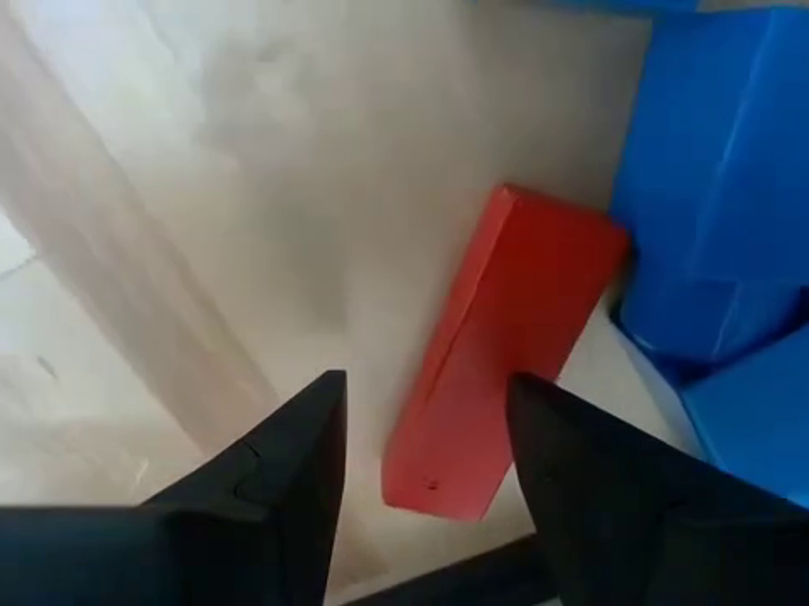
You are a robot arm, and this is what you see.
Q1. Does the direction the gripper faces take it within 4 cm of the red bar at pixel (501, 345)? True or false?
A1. True.

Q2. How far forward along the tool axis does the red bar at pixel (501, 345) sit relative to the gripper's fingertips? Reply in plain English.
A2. To be level with the red bar at pixel (501, 345), the gripper must still advance 0.5 cm.

